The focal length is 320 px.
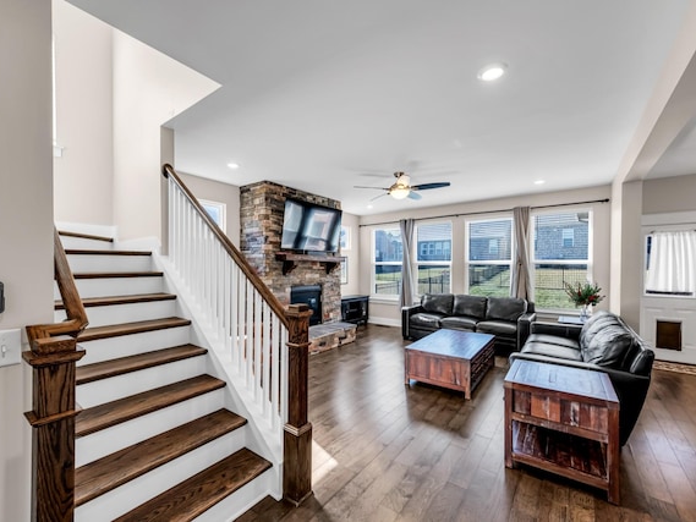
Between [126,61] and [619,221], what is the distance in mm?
6211

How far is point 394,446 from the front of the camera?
8.19 ft

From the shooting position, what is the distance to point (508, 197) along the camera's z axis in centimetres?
601

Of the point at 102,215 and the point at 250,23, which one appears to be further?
the point at 102,215

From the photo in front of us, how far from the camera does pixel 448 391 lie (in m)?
3.58

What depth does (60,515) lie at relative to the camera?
109 cm

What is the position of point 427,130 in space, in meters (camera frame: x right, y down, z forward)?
(0.78, -1.29, 3.13)

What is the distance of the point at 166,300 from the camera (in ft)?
8.42

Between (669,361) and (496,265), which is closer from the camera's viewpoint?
(669,361)

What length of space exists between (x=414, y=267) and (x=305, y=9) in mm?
5903

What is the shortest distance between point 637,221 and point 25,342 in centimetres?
566

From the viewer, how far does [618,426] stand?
193cm

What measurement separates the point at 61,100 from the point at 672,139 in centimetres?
579

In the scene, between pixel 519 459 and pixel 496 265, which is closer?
pixel 519 459

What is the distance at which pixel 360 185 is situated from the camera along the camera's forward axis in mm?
5156

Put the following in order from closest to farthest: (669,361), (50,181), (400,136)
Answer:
(50,181) < (400,136) < (669,361)

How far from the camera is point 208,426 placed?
77.4 inches

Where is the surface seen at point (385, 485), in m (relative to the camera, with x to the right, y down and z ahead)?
(0.24, 1.46, 2.05)

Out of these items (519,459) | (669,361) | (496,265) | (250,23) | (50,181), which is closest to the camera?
(50,181)

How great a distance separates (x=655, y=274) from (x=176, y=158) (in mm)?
6926

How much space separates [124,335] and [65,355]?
1.19 metres

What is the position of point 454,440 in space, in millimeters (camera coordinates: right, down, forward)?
(866, 1469, 2596)

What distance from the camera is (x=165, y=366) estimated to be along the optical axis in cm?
210
